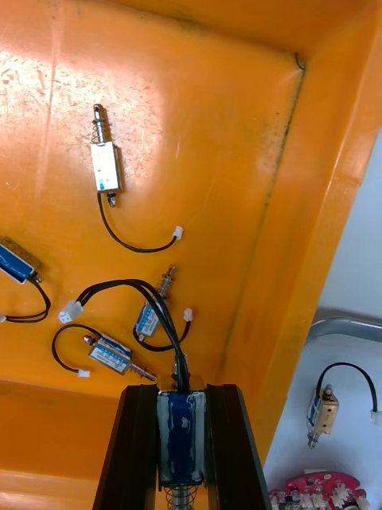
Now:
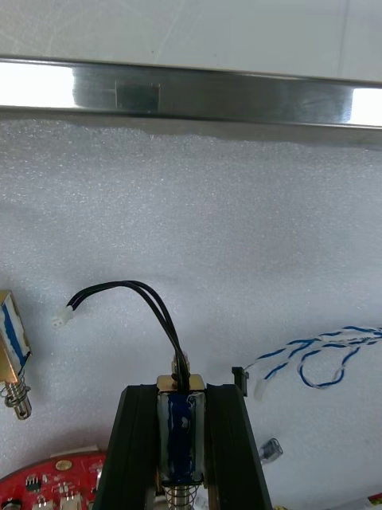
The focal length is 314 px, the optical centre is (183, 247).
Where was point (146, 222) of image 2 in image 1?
out of view
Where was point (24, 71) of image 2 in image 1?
out of view
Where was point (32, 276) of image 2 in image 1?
[337, 385]
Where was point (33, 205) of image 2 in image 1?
[351, 356]
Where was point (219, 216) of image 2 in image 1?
out of view
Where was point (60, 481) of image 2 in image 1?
[319, 485]
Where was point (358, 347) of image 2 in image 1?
out of view
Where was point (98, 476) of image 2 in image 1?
[338, 487]
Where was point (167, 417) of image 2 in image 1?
moved
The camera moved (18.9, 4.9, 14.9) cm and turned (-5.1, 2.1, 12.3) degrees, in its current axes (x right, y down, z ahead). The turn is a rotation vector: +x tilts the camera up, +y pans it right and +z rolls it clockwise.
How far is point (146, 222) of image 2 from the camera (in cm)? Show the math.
Match in image 1: out of view, so can't triangulate
Depth by eye: about 11.5 cm
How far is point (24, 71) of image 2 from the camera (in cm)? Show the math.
Match in image 1: out of view, so can't triangulate
Depth by eye: about 7.3 cm
